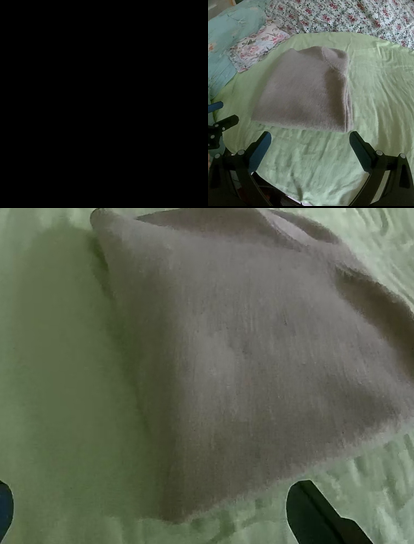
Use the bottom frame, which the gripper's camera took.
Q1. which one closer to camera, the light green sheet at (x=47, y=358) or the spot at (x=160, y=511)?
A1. The spot at (x=160, y=511).

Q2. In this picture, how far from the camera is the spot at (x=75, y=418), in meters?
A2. 0.236 meters.

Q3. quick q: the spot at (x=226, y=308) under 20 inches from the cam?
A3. Yes.

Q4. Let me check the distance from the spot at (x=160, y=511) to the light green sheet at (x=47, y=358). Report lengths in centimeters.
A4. 16.4 centimeters.

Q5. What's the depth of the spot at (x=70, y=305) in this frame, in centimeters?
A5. 30.5 centimeters.

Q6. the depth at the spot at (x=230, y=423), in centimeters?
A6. 21.3 centimeters.

